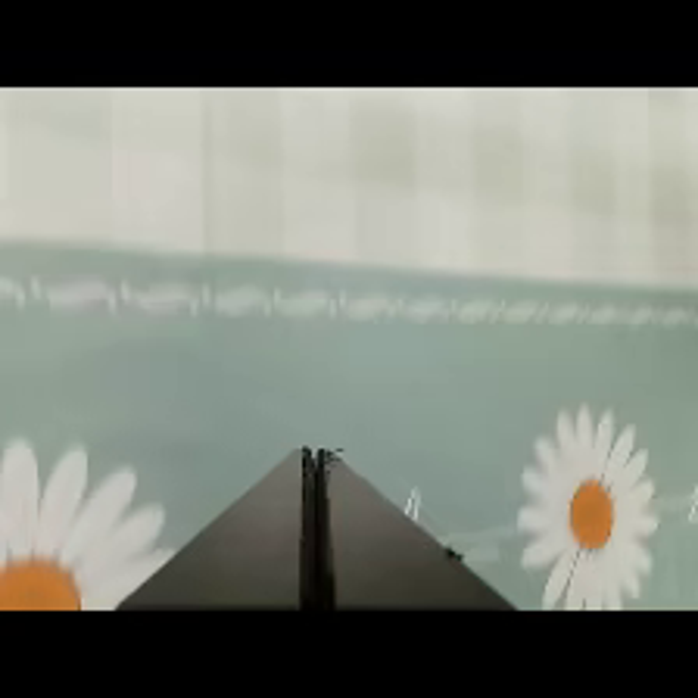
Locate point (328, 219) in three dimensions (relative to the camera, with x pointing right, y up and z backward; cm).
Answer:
(0.2, 6.8, -36.0)

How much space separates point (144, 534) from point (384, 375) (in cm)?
13.8

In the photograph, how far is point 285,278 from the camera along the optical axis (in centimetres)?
34.6

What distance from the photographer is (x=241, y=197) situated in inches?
13.22

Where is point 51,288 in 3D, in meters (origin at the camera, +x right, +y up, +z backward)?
(-0.107, 0.029, -0.292)

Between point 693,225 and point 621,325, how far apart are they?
110 mm

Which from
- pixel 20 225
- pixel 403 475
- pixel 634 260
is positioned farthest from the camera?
pixel 634 260

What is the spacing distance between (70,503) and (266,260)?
0.441 feet

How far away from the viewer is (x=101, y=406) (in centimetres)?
29.9

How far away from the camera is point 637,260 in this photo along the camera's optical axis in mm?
480

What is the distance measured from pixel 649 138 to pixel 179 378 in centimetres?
36.1

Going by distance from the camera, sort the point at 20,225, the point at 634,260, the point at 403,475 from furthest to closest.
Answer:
the point at 634,260, the point at 403,475, the point at 20,225

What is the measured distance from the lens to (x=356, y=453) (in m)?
0.360

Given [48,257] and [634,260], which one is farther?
[634,260]

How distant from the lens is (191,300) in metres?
0.322

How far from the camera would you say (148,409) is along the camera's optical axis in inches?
12.18

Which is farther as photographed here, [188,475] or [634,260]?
[634,260]

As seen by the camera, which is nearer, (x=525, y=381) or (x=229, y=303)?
(x=229, y=303)

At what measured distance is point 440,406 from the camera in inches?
15.30

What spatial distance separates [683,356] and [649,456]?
0.077 m

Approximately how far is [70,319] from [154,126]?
9.0 centimetres

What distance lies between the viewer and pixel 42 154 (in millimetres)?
291

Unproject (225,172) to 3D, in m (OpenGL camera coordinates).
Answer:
(-0.044, 0.084, -0.332)
